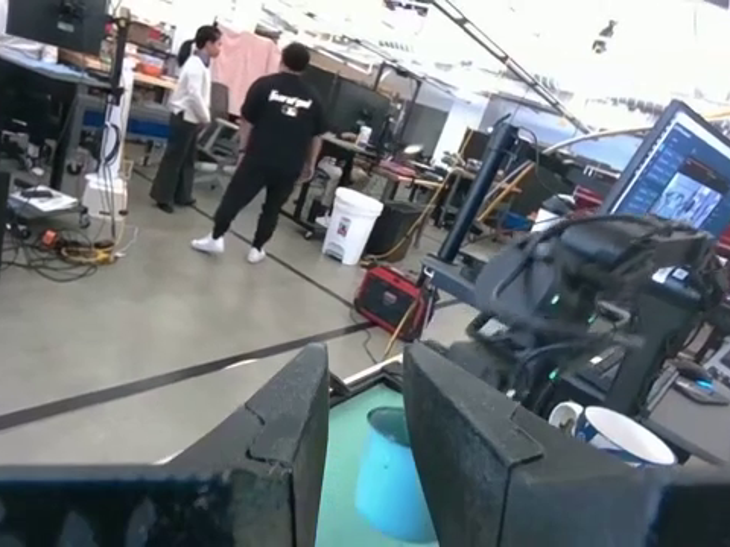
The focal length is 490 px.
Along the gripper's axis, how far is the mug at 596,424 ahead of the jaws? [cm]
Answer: Close to 28.8 cm.
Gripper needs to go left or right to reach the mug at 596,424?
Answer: Hmm, right.
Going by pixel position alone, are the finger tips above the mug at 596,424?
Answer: Yes.
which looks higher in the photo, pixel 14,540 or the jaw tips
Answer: The jaw tips are higher in the photo.
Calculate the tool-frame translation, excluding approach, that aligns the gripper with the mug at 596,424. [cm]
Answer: It's 24.6 cm to the right and 23.0 cm down in the gripper's frame.
